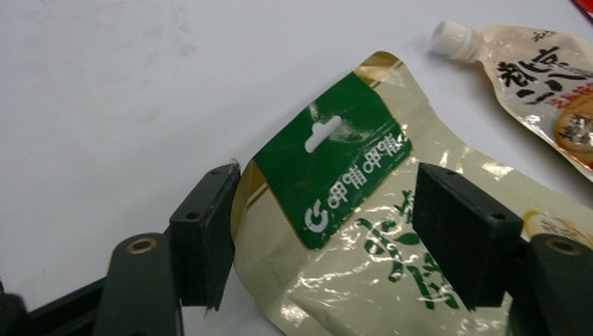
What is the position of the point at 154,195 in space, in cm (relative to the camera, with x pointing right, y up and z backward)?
(-7.1, -1.4, -15.1)

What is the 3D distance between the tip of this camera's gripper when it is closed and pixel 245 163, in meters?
0.083

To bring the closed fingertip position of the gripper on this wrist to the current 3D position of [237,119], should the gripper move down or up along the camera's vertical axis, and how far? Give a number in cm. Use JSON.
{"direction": "up", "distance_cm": 4.1}

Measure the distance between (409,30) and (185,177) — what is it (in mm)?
330

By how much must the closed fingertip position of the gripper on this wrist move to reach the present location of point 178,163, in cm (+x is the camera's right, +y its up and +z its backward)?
(-7.6, 1.0, -5.5)

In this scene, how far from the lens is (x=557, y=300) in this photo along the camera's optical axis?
0.053 m

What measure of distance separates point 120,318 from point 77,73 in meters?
0.201

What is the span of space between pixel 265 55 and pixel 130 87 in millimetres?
132

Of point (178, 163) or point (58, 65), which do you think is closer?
point (178, 163)

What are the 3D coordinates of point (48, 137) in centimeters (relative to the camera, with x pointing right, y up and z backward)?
(-12.7, 1.5, -15.3)

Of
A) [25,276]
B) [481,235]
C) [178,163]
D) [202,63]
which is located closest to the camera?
[481,235]

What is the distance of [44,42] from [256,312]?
222 mm

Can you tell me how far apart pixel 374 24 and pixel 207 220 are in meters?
0.375

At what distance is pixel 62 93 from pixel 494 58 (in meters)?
0.377

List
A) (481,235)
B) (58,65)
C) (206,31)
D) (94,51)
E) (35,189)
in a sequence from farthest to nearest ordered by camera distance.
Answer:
(206,31)
(94,51)
(58,65)
(35,189)
(481,235)

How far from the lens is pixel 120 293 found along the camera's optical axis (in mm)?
53

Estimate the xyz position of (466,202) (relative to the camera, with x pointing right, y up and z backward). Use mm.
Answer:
(44, -9, -79)

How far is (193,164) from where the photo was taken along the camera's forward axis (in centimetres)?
17.2

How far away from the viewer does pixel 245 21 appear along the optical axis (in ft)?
1.080

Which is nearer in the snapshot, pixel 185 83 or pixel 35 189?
pixel 35 189

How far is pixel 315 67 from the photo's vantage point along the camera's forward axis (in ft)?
0.995

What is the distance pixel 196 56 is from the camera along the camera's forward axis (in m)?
0.249

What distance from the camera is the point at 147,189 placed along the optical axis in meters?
0.152

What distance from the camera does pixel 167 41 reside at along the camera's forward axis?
25.1 centimetres

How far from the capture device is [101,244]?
0.127m

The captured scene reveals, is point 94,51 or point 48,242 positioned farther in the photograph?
point 94,51

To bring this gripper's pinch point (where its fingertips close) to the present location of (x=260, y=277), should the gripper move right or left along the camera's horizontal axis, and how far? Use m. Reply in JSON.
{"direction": "left", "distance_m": 0.024}
